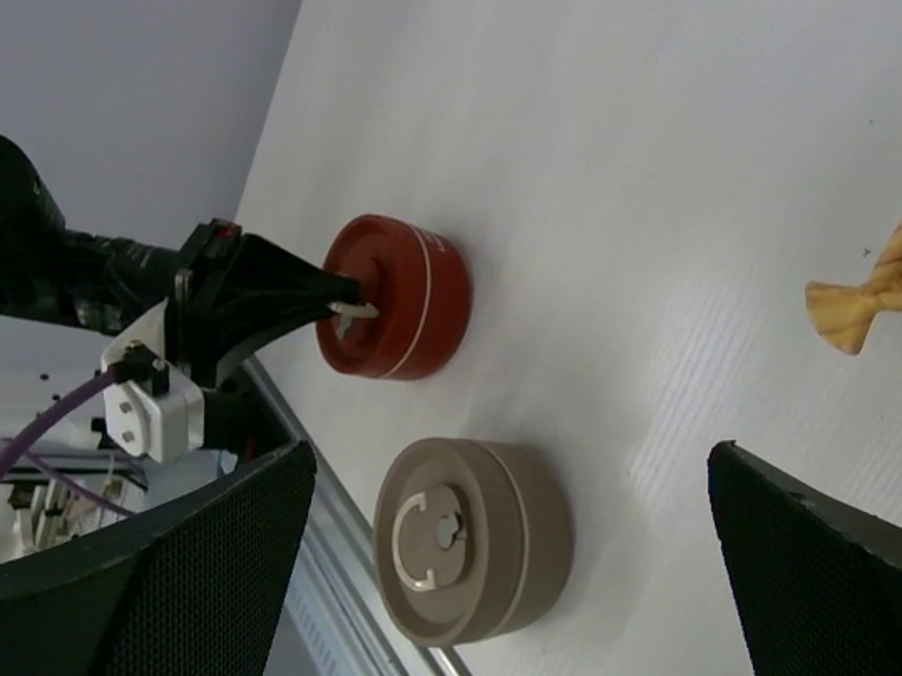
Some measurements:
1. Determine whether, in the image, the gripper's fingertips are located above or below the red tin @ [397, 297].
Below.
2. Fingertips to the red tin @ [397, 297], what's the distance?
Roughly 0.306 metres.
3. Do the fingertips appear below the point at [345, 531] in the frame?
No.
